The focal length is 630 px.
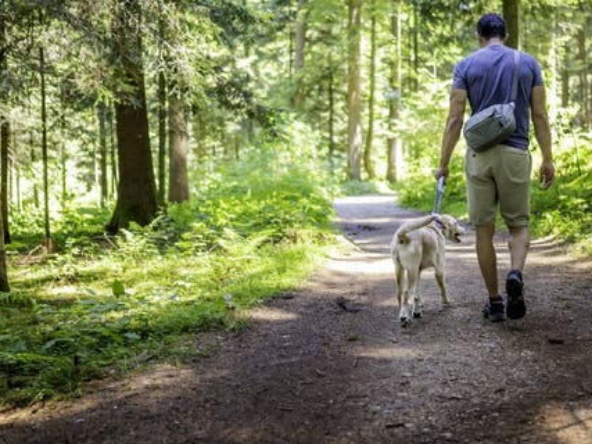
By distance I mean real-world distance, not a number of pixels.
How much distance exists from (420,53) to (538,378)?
38.7 metres

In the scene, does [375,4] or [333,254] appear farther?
[375,4]

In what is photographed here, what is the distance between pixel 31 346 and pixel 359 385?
2.83 m

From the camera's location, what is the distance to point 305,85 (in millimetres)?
30544

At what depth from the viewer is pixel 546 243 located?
9.80m

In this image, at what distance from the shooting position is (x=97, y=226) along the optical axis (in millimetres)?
14832

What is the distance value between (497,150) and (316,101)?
33064 mm

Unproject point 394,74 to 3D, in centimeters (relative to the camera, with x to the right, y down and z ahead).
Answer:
(492, -738, 3128)

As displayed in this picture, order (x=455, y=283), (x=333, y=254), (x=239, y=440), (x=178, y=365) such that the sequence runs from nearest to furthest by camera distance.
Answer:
(x=239, y=440)
(x=178, y=365)
(x=455, y=283)
(x=333, y=254)

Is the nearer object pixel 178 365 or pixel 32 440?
pixel 32 440

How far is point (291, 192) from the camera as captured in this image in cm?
1371

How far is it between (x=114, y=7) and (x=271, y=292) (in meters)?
4.49

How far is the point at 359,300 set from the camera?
6.72 m

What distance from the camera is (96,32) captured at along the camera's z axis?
763 cm

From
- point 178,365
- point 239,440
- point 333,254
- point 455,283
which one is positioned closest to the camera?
point 239,440

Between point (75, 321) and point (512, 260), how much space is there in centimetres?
383

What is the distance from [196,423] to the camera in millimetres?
3464

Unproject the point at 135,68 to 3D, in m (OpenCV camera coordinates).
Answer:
(-2.73, -2.62, 11.05)

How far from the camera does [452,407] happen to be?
3386mm

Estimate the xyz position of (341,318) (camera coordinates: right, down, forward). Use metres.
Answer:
(0.43, 0.90, 5.90)

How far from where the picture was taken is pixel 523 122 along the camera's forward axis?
488cm

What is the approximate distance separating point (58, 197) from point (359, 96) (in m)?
14.4

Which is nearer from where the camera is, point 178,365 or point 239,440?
point 239,440
